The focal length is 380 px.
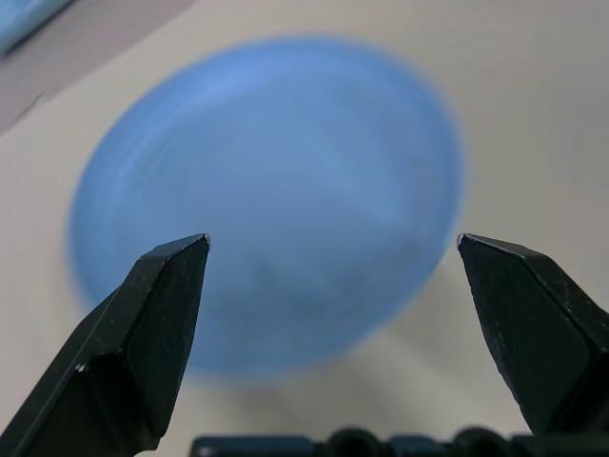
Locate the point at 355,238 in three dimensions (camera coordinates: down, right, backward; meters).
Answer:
(0.004, 0.023, -0.171)

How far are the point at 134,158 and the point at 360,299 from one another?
159mm

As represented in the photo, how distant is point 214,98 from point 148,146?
51 millimetres

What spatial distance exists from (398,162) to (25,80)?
0.328m

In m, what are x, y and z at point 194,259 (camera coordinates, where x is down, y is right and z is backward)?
(0.007, -0.027, -0.093)

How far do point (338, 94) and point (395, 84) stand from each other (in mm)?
32

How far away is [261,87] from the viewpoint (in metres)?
0.234

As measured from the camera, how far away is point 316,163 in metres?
0.199

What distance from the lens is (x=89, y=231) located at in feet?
0.644

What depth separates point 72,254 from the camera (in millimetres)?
201

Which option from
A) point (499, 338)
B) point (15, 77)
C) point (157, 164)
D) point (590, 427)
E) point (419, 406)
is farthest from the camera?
point (15, 77)

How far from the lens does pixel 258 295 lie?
166 mm

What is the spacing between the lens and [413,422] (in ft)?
0.404

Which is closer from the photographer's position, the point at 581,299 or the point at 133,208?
the point at 581,299

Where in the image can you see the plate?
[265,190]

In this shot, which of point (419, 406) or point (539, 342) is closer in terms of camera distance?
point (539, 342)

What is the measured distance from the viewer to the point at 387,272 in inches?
6.13

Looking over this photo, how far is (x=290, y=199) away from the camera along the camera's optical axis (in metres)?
0.192
